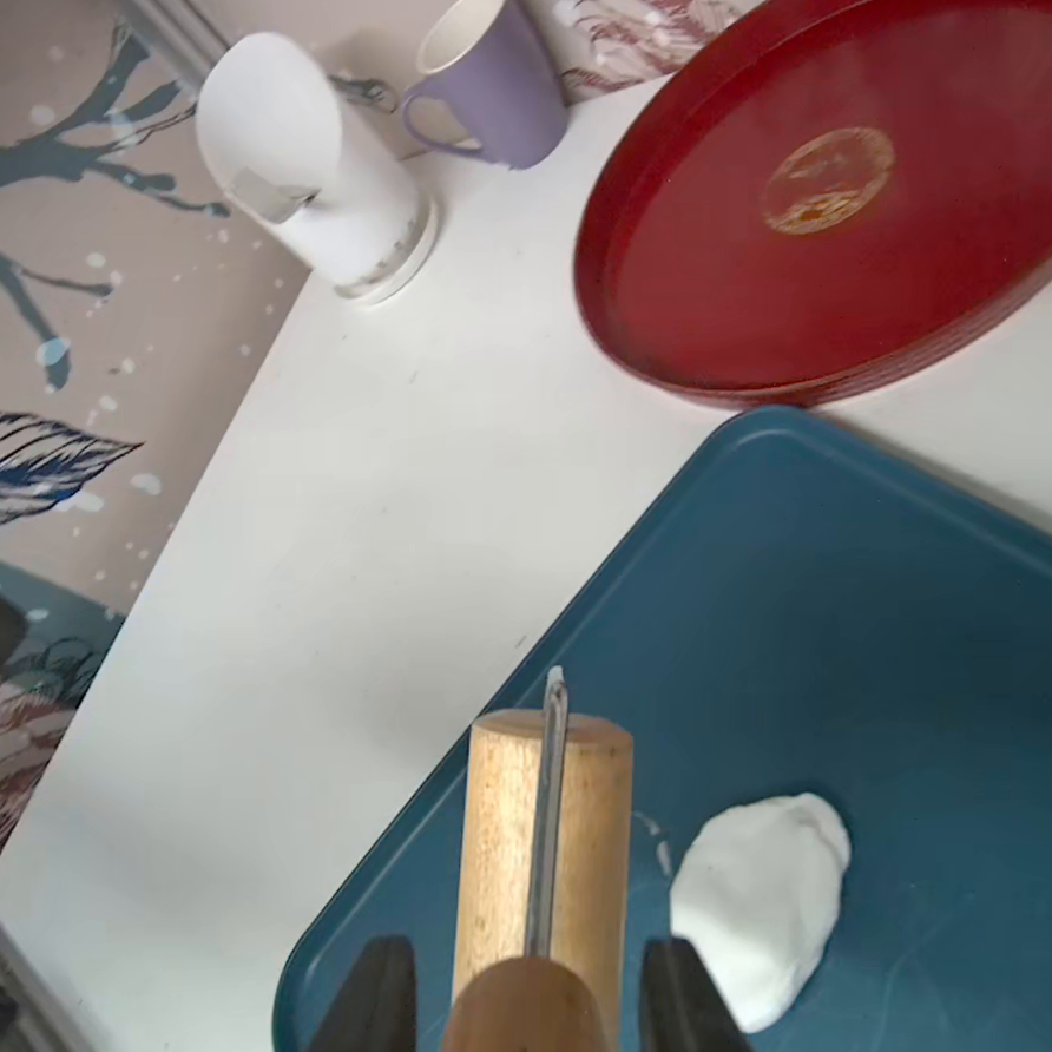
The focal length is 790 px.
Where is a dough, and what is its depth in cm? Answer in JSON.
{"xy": [761, 869], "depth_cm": 28.6}
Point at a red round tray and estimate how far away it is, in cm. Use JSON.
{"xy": [870, 166], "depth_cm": 43.1}
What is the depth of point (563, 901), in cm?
17.7
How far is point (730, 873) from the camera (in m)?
0.29
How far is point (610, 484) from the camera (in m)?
0.44
